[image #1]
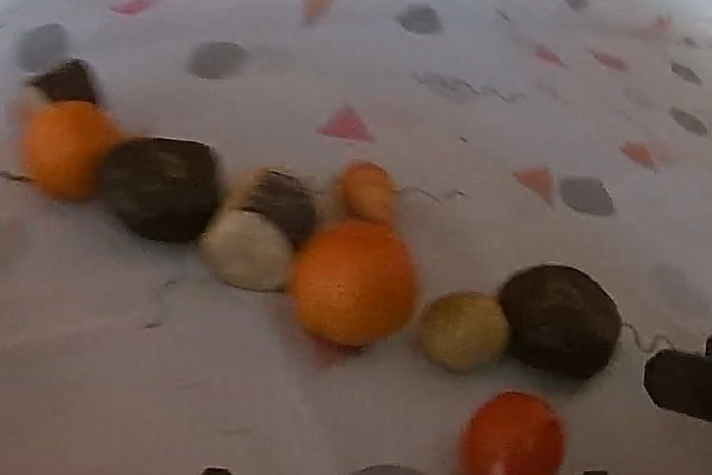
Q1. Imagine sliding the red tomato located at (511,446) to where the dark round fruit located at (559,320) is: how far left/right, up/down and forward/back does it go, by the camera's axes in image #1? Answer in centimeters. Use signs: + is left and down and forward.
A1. (-2.2, -3.2, 3.6)

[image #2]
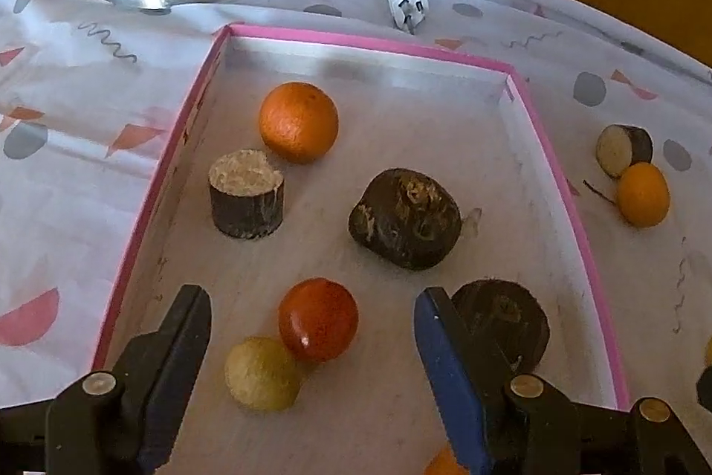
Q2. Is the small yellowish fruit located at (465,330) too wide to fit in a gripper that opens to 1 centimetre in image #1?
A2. yes

